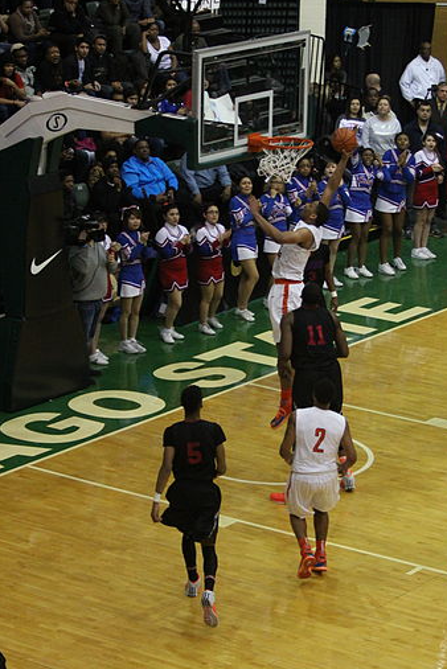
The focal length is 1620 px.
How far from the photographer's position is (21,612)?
11618 millimetres

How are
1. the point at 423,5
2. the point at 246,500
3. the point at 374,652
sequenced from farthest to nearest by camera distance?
the point at 423,5
the point at 246,500
the point at 374,652

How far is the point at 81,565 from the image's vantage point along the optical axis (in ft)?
41.1

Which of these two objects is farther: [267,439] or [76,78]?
[76,78]

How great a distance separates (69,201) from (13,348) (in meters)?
1.83

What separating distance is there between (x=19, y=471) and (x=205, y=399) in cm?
265

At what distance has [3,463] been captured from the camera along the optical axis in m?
14.8

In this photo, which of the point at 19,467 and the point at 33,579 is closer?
the point at 33,579

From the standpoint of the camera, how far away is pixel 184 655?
36.2 feet

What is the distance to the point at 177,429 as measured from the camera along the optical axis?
1126 cm

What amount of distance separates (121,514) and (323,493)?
7.54ft

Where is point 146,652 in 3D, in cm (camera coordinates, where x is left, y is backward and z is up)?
(53, -1105, -217)

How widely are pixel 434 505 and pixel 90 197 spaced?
6.40m

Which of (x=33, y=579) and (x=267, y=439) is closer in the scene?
(x=33, y=579)

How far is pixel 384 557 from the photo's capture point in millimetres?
12712

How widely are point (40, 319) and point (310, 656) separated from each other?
627 cm

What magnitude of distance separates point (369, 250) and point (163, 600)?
38.7 feet

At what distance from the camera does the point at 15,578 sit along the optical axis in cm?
1223

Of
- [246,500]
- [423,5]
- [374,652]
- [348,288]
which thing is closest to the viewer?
[374,652]

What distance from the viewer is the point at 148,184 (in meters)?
19.1

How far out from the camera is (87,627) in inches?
450

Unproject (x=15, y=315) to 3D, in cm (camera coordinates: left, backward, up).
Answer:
(208, -1620, 19)

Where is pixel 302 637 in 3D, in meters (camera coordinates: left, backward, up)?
(-0.55, -11.29, -2.12)
